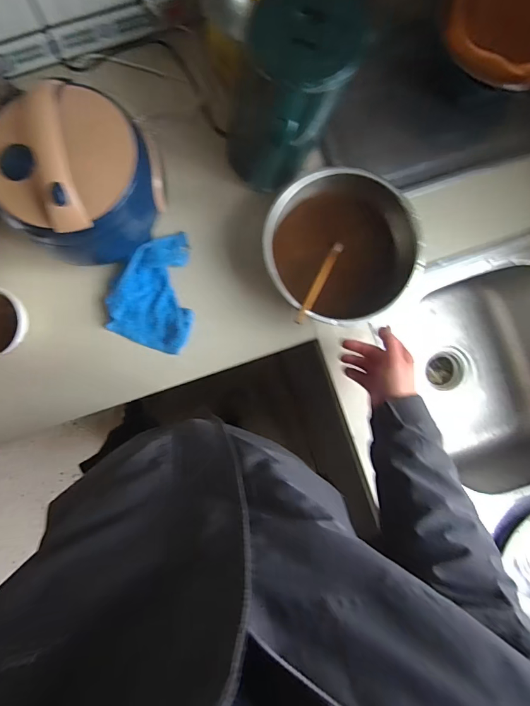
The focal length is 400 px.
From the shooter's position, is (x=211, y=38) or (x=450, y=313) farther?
(x=450, y=313)

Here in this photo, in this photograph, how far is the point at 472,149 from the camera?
2.378ft

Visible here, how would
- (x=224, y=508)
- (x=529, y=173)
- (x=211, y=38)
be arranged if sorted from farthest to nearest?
(x=529, y=173), (x=211, y=38), (x=224, y=508)

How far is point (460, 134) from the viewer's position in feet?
2.332

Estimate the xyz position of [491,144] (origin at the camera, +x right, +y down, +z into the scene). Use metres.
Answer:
(0.382, -0.371, 0.720)

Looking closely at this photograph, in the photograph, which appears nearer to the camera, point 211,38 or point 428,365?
point 211,38

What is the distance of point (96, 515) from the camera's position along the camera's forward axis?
0.300 metres

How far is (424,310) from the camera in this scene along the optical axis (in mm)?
925

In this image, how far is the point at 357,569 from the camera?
262 millimetres

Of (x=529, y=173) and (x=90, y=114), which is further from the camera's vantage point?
(x=529, y=173)

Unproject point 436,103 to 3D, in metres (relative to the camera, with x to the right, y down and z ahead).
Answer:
(0.287, -0.438, 0.695)

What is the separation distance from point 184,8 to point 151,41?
8.5 centimetres

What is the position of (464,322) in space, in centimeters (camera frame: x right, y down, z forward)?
(40.5, -7.5, 90.5)

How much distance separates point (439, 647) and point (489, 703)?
2.4 centimetres

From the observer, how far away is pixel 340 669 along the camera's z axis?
213mm

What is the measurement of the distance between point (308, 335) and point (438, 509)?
29.8 centimetres

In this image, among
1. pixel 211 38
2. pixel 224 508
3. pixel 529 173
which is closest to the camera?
pixel 224 508

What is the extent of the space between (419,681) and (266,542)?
100mm

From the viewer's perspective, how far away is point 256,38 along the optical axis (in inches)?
15.74

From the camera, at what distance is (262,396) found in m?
1.417

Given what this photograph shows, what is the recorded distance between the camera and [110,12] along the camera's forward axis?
20.28 inches

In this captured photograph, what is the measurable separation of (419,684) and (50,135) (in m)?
0.519

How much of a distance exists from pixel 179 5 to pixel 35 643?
0.824m
